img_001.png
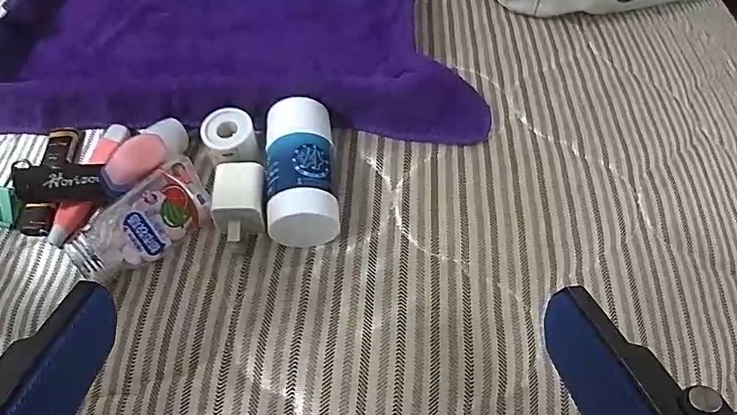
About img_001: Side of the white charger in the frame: left.
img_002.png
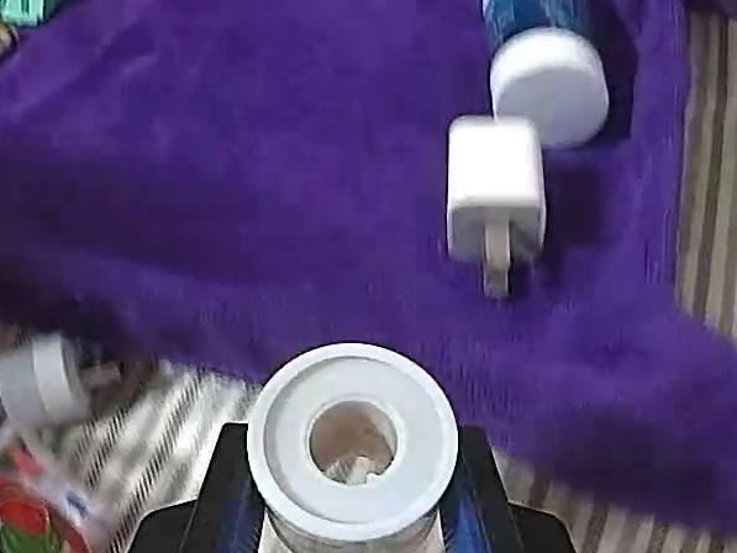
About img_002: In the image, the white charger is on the right.
